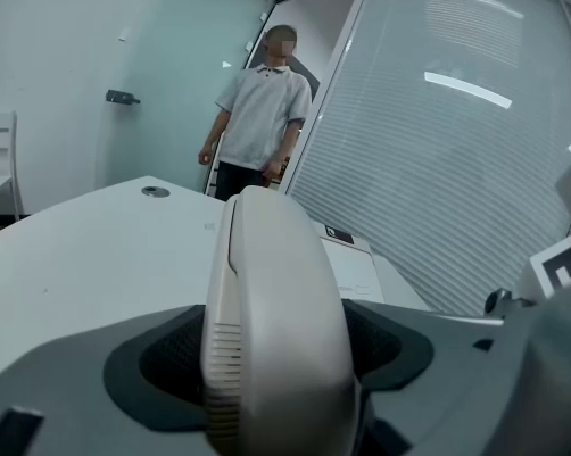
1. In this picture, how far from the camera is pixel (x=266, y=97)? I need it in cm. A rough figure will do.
74 cm.
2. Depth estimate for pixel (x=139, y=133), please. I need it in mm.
820 mm.
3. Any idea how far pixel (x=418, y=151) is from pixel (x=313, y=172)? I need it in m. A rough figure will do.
0.42 m.
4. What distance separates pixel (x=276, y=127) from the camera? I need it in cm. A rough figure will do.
81 cm.
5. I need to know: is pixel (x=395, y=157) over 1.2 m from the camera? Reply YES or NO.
NO.
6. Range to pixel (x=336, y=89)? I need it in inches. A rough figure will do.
25 in.
